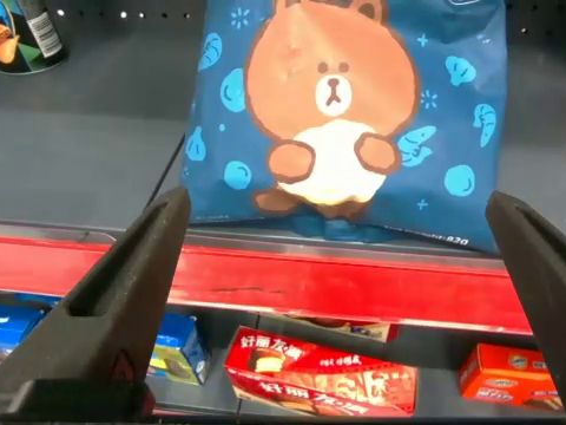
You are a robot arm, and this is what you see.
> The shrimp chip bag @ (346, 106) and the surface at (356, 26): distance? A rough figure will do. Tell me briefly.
About 4cm.
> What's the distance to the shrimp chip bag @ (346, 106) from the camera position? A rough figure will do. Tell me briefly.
Depth: 19cm.
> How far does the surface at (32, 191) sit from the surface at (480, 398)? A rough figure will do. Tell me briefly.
My estimate is 60cm.
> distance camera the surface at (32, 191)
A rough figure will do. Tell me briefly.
29cm.
